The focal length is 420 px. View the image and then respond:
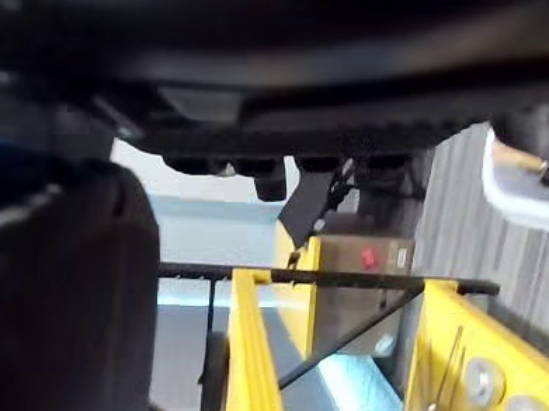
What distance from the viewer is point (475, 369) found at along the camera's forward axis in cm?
88.3

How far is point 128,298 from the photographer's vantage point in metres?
0.067

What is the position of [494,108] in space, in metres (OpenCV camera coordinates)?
(0.031, -0.013, 0.064)

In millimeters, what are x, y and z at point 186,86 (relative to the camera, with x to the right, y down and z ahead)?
(-11, -15, 56)

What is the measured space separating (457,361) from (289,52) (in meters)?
1.063

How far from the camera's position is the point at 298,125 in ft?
0.220

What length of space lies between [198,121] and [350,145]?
0.089ft

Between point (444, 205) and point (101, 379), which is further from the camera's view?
point (444, 205)

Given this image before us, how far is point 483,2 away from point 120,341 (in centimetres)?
6.6

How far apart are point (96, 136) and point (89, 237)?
0.59 inches

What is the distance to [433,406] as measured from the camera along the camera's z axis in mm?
1014

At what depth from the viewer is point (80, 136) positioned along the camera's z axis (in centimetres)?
6.0

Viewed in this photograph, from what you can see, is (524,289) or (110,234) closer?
(110,234)

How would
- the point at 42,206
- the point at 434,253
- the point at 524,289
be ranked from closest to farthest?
the point at 42,206 → the point at 524,289 → the point at 434,253

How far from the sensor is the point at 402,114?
0.211ft

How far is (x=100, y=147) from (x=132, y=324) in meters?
0.029

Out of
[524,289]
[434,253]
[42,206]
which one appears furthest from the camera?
[434,253]

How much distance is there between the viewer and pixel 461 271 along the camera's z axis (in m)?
1.393

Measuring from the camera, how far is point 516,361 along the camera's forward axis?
0.786 m

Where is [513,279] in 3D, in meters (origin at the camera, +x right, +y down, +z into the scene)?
(0.642, 0.204, 1.160)

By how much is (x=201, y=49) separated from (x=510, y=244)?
1.320 metres

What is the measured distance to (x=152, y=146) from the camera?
0.072 m
